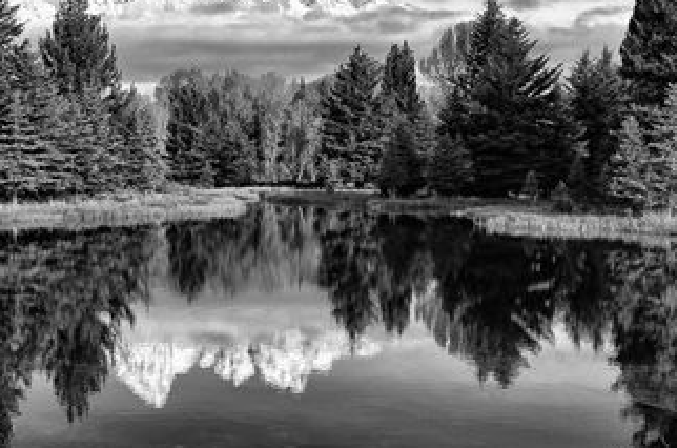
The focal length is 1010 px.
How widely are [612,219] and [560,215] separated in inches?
136

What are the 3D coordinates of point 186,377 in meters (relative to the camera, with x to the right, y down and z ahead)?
(-2.85, 2.87, 18.75)

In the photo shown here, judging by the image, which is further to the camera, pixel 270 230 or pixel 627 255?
pixel 270 230

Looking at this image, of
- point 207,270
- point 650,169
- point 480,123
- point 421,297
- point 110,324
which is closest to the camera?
point 110,324

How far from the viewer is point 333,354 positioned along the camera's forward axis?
70.8 feet

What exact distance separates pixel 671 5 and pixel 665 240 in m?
15.9

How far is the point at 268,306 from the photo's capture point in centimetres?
2889

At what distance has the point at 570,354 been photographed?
21.9m

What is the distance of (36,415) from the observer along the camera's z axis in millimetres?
15474

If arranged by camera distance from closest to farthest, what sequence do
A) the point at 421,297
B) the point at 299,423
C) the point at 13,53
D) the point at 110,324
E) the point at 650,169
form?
the point at 299,423
the point at 110,324
the point at 421,297
the point at 650,169
the point at 13,53

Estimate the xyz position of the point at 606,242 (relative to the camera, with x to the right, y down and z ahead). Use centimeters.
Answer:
(1193, 84, 4694)

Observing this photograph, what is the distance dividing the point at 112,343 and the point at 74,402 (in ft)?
17.0

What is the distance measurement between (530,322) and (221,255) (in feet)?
63.4

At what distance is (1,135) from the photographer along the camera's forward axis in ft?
187

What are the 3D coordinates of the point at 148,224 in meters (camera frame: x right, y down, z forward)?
(-10.93, 0.01, 57.40)

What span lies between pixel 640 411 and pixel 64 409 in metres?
9.32

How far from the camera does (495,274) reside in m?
35.5

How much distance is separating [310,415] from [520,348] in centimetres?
762

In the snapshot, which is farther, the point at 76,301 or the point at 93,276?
the point at 93,276

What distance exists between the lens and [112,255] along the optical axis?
39.3 metres

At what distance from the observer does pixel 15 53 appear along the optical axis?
62064 millimetres

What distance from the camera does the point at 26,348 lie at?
2054 cm
